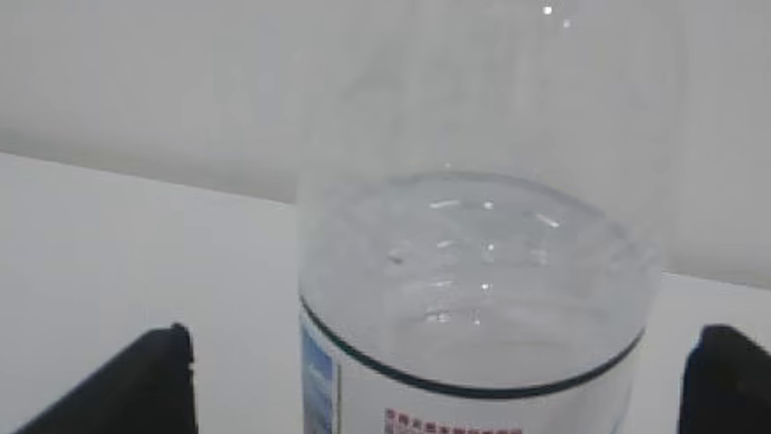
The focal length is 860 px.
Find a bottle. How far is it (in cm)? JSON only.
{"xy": [439, 150], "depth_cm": 38.7}
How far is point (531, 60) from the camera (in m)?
0.36
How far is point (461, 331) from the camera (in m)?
0.13
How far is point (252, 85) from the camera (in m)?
0.40
